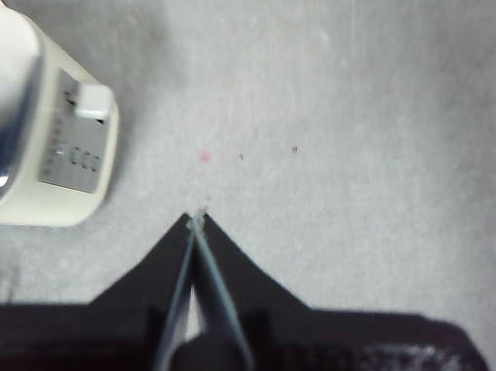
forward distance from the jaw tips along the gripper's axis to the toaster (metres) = 0.147
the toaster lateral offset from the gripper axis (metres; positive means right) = -0.127
